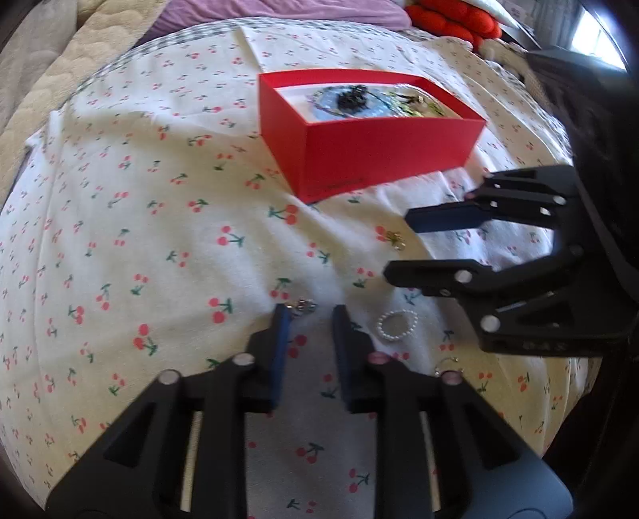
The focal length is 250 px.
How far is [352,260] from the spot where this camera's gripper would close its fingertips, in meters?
0.04

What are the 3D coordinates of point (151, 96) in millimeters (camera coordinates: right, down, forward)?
(-186, -184, 203)

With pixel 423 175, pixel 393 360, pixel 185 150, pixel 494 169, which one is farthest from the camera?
pixel 494 169

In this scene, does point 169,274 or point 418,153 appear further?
point 418,153

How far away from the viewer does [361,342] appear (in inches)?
3.50

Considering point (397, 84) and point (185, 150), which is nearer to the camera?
point (185, 150)

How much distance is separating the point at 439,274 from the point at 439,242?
54 mm

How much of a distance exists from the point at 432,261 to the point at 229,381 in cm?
10.4

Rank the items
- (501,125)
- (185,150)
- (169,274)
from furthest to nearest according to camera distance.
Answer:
(501,125), (185,150), (169,274)

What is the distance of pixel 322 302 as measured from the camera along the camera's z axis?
12.5cm

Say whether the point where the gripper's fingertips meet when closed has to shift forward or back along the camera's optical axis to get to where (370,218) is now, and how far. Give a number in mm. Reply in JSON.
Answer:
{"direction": "forward", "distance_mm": 24}

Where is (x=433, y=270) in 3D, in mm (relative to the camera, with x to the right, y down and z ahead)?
(61, 9, 110)

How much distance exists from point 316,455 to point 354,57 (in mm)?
461

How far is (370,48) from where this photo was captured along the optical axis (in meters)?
0.31

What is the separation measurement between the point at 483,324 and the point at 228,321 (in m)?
0.12

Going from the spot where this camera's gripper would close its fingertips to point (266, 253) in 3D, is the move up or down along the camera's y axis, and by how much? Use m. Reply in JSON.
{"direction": "up", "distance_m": 0.034}

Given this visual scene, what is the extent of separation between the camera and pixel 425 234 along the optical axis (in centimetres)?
15.3

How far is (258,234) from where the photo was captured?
0.14 meters

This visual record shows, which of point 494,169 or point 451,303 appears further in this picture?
point 494,169

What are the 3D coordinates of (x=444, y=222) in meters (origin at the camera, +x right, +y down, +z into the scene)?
(0.084, -0.018, 0.136)

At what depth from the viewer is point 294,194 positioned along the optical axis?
0.15m

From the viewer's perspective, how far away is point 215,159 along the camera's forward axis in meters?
0.15

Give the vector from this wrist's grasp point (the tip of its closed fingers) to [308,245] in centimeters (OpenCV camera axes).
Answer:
(0.0, -3.8, 0.8)

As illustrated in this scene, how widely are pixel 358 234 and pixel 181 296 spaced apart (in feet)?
0.35

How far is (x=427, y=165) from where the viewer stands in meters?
0.17

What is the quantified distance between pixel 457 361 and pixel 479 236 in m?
0.10

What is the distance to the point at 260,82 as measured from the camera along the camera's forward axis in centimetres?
14.5
